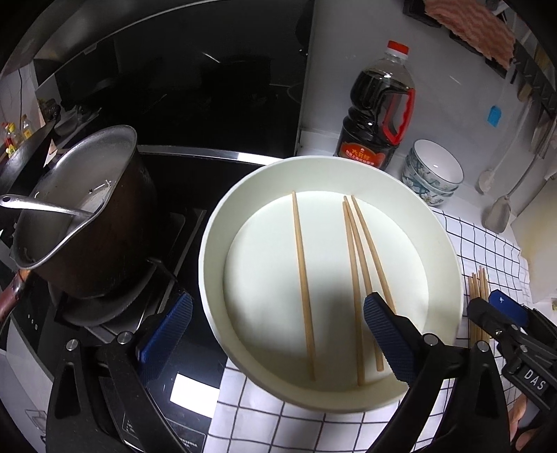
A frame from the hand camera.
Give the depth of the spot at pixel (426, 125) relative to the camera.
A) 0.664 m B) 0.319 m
B
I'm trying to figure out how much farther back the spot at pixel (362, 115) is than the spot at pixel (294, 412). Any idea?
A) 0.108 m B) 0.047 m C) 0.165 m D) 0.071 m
A
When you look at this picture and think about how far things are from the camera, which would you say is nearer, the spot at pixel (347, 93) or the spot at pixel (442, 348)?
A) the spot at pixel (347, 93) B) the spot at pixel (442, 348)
B
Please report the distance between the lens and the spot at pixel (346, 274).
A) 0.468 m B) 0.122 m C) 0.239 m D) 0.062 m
C
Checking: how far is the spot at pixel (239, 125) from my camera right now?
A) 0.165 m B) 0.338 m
B
